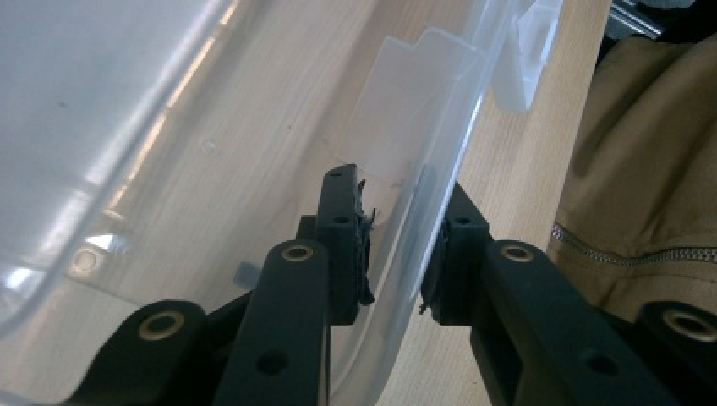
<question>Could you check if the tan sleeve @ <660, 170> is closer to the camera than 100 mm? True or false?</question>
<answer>False.</answer>
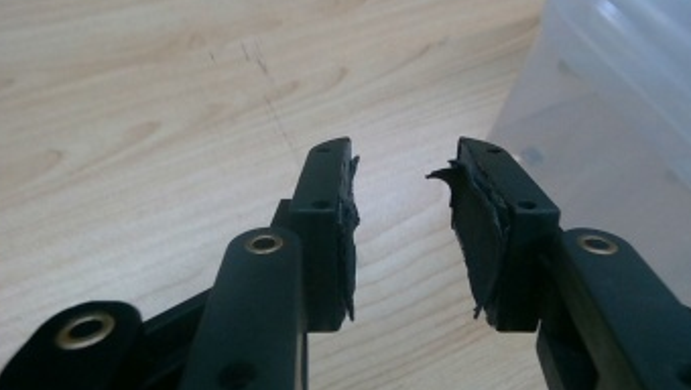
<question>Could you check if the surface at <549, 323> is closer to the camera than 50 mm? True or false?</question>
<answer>False.</answer>
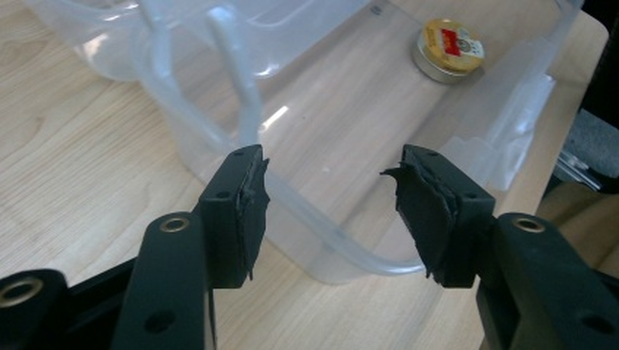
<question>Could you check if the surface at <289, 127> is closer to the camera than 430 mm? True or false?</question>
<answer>True.</answer>
